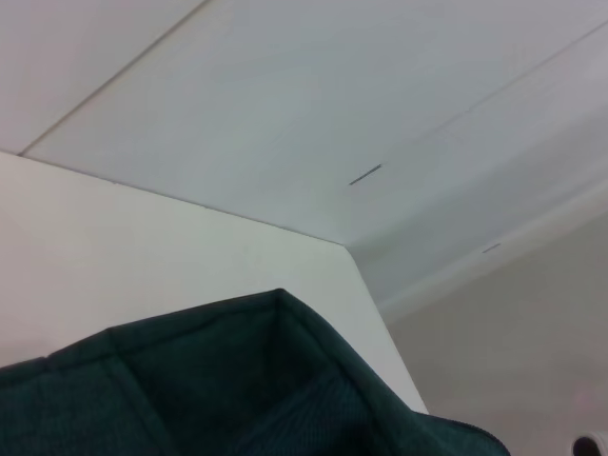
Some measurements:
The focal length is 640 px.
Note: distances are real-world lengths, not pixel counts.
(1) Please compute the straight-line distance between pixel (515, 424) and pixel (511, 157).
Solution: 86 centimeters
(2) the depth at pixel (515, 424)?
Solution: 148 centimeters
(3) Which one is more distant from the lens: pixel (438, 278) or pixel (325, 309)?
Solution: Pixel (438, 278)
